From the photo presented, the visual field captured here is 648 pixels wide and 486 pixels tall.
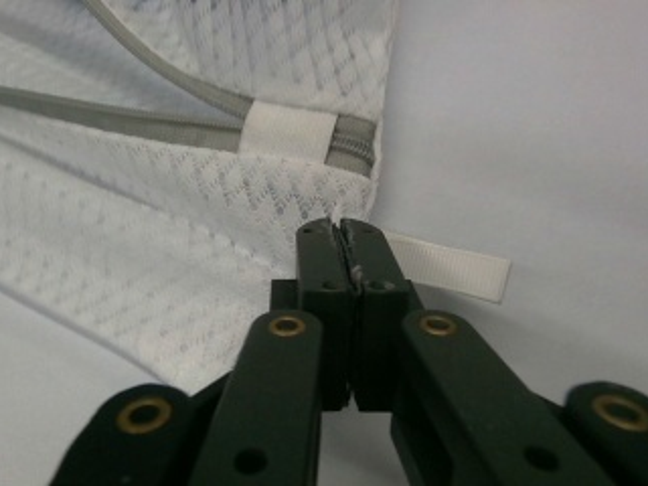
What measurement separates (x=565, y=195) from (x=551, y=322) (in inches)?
1.48

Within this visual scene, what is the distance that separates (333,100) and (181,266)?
69 mm

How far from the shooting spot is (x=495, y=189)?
13.6 centimetres

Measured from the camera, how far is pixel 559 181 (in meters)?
0.132

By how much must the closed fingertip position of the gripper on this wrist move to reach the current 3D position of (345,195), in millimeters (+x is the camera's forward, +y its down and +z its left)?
(4, -19, 0)

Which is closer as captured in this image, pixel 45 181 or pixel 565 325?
pixel 565 325

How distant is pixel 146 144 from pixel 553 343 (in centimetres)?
13.7

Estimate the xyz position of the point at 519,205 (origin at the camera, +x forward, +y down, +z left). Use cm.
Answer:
(13.4, -1.1, -5.9)

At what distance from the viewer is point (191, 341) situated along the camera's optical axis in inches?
5.10

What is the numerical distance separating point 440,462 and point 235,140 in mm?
107

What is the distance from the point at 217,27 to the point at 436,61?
74 mm

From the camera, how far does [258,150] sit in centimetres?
12.7

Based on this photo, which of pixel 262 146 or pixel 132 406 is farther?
pixel 262 146

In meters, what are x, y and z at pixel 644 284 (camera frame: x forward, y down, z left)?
(0.123, 0.011, -0.089)

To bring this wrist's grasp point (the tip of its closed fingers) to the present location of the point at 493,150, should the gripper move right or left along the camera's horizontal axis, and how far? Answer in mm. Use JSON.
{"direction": "right", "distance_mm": 47}

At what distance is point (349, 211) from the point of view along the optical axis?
0.119m

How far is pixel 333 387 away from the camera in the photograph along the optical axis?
82 mm

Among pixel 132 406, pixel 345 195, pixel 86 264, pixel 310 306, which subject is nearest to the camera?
pixel 132 406

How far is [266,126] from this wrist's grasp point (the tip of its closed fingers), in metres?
0.050

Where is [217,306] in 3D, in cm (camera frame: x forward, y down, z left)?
(13.0, 1.9, 3.2)

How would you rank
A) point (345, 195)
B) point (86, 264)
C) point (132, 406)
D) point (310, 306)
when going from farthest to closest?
point (86, 264) > point (345, 195) > point (310, 306) > point (132, 406)

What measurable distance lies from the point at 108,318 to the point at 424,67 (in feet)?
0.433

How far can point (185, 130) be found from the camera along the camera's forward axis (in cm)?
14.6

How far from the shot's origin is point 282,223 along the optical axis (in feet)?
0.402

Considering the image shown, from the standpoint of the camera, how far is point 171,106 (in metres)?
0.152

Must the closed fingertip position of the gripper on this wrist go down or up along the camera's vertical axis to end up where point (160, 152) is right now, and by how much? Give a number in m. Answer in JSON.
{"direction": "up", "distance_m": 0.035}

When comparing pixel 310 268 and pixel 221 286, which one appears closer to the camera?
pixel 310 268
